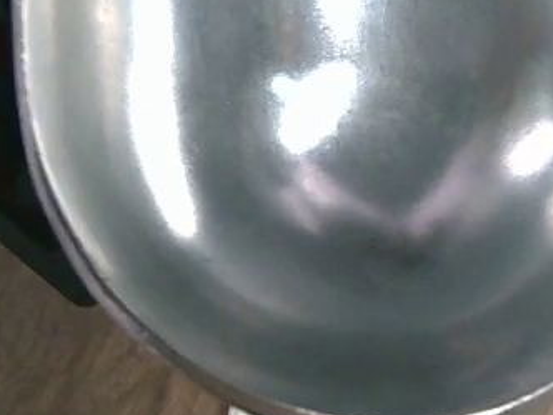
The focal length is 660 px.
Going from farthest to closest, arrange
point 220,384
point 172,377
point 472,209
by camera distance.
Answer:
point 172,377 > point 472,209 > point 220,384

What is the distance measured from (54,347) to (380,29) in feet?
0.674

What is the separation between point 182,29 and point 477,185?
0.182ft

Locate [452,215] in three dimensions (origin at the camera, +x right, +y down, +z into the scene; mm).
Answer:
(30, 1, 108)

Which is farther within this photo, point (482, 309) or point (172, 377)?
point (172, 377)

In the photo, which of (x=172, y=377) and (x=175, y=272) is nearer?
(x=175, y=272)

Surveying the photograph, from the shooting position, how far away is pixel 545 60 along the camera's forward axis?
4.16 inches

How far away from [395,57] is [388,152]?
0.65 inches

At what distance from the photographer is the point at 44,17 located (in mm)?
96

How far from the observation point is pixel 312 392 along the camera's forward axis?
81mm

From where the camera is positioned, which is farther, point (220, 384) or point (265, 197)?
point (265, 197)

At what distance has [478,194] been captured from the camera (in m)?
0.108

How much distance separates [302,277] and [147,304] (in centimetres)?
2.5

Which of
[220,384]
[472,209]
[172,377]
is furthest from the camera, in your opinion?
[172,377]

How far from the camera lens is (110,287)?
0.295 ft

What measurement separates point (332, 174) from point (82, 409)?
0.188 metres

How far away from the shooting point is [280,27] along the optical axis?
0.368 ft

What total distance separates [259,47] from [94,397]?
0.621 feet

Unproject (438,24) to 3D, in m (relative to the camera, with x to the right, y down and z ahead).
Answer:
(0.028, -0.032, 0.110)

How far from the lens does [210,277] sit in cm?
10.1

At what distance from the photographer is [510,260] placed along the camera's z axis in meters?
0.100

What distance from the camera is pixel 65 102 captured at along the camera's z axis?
0.097 metres

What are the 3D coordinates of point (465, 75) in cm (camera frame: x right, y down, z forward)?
(3.3, -2.3, 11.0)
